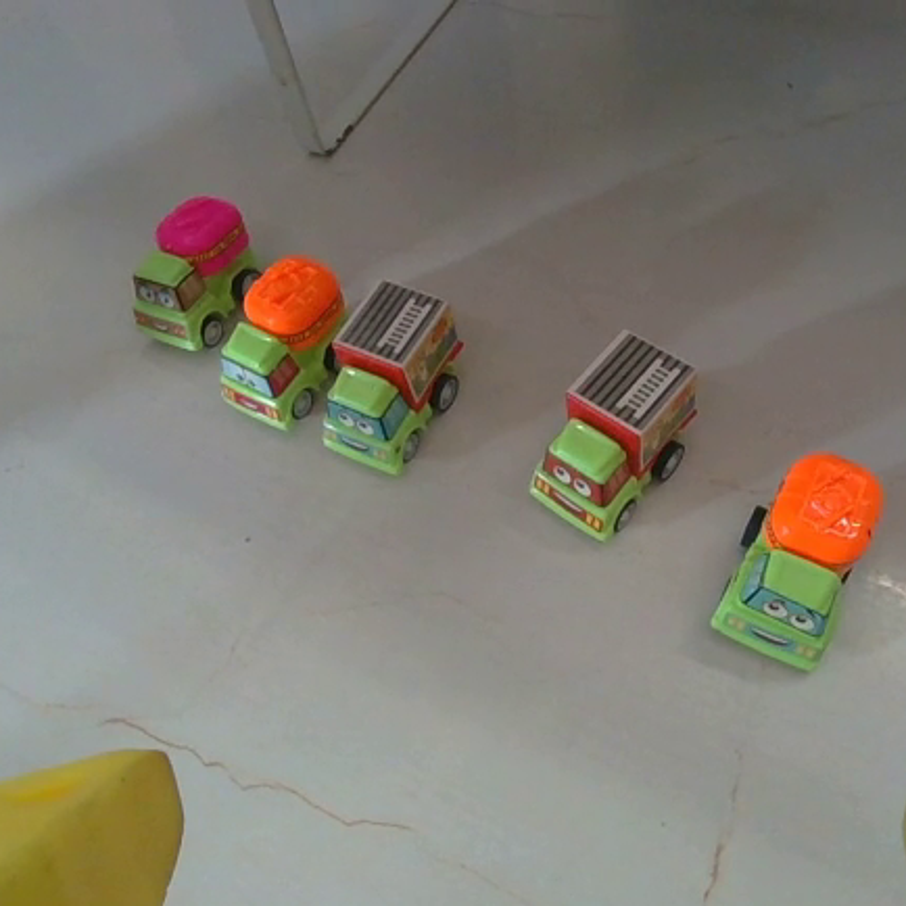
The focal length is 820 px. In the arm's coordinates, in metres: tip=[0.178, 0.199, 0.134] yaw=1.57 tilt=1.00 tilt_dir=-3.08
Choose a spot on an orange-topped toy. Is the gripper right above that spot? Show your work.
Orange-topped toy: pixel (802, 543)
Going straight down, the gripper lands at: (586, 893)
Gap right in the picture ≈ 0.057 m
Gap up in the picture ≈ 0.076 m
Picture right, in the arm's axes = (cos(yaw), sin(yaw)) = (cos(1.57), sin(1.57)) = (0.001, 1.000)
Picture up, in the arm's axes = (-sin(yaw), cos(yaw)) = (-1.000, 0.001)
Move = gap right × picture right + gap up × picture up = 0.057 × (0.001, 1.000) + 0.076 × (-1.000, 0.001) = (-0.076, 0.057) m
New position = tip + move = (0.178, 0.199) + (-0.076, 0.057) = (0.102, 0.256) m
Length of the move = √((-0.076)² + 0.057²) = 0.095 m
Lined up (within 0.02 m)? 0.095 ≥ 0.02, so no
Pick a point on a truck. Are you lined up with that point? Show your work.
Truck: pixel (631, 408)
Going straight down, the gripper lands at: (586, 893)
Gap right in the picture ≈ 0.016 m
Gap up in the picture ≈ 0.118 m
Picture right, in the arm's axes = (cos(yaw), sin(yaw)) = (cos(1.57), sin(1.57)) = (0.001, 1.000)
Picture up, in the arm's axes = (-sin(yaw), cos(yaw)) = (-1.000, 0.001)
Move = gap right × picture right + gap up × picture up = 0.016 × (0.001, 1.000) + 0.118 × (-1.000, 0.001) = (-0.118, 0.016) m
New position = tip + move = (0.178, 0.199) + (-0.118, 0.016) = (0.060, 0.215) m
Length of the move = √((-0.118)² + 0.016²) = 0.119 m
Lined up (within 0.02 m)? 0.119 ≥ 0.02, so no
